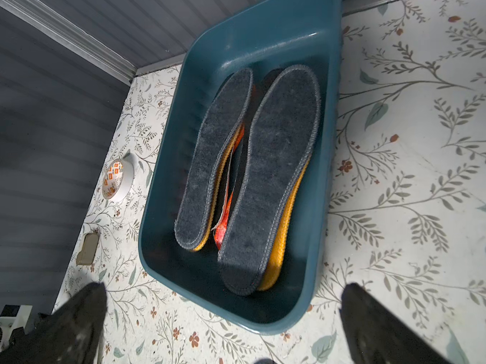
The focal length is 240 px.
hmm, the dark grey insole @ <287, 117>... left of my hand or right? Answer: Right
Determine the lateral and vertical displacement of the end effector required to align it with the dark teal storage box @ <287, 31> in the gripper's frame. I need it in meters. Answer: 0.083 meters right, 0.087 meters up
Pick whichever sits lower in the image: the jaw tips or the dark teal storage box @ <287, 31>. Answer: The jaw tips
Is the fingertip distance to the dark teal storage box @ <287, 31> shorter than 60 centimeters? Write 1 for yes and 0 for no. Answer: 1
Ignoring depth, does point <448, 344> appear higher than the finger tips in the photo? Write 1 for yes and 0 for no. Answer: 0
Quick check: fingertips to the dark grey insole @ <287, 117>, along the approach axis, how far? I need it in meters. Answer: 0.214 meters
